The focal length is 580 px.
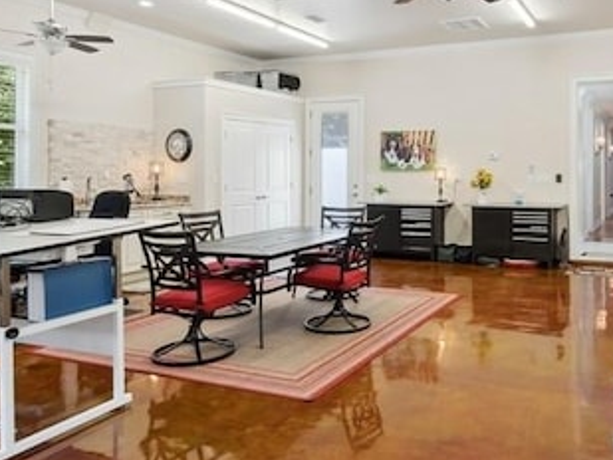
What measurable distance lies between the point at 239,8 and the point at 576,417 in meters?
5.45

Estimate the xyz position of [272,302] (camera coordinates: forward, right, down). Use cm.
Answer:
(595, -28, 67)

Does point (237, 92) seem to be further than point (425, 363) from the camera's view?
Yes

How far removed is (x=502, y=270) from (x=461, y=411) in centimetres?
445

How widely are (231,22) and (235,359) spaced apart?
4.67 m

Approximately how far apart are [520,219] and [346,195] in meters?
3.00

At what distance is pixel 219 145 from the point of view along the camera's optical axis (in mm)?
7903

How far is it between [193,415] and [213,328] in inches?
67.4

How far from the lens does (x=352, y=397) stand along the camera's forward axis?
3571mm

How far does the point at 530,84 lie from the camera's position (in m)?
7.56

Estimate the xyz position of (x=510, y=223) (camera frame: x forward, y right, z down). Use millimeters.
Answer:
(7509, 2763, -94)

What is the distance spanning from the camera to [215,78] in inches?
335

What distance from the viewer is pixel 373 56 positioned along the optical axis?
882 cm

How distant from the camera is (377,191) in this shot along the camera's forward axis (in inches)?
353

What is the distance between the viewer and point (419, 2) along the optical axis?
610 cm

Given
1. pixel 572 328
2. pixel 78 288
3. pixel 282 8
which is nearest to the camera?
pixel 78 288

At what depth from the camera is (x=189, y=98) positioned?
7.76 m

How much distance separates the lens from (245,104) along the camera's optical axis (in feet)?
27.3

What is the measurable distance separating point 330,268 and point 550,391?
211cm

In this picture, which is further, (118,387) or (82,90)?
(82,90)

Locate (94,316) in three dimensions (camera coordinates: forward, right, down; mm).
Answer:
(3598, -1135, 451)

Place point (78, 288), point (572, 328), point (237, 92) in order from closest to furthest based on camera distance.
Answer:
1. point (78, 288)
2. point (572, 328)
3. point (237, 92)

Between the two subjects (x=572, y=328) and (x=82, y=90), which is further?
(x=82, y=90)
